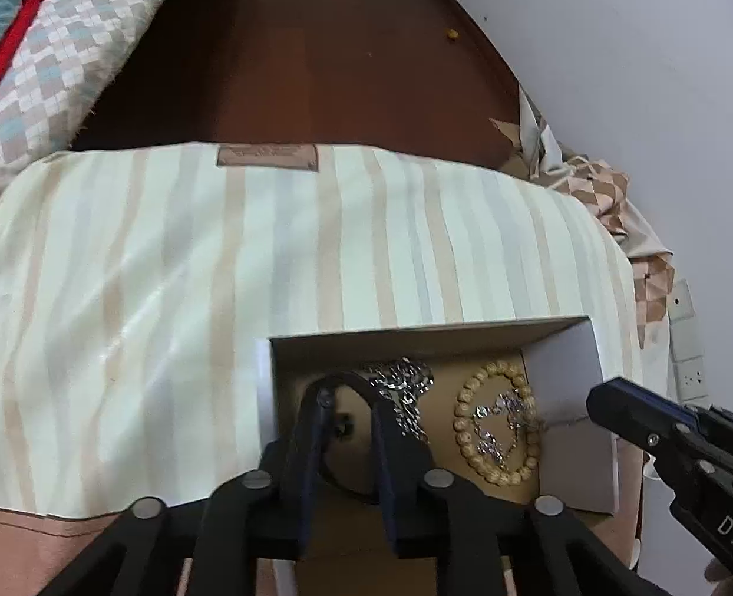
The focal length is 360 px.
The real-world distance between pixel (59, 401) and pixel (350, 527) is approximately 18.9 centimetres.
By my estimate, pixel (83, 362) is 16.3 centimetres from the camera.
Relative to the camera, pixel (474, 266) sits at a depth of 25.3 centimetres.
The image puts pixel (600, 177) at a depth of 58.5 centimetres.
From the lens, pixel (59, 401) is about 15.0 centimetres away.
Looking at pixel (627, 187) and pixel (350, 527), the one further back is pixel (627, 187).
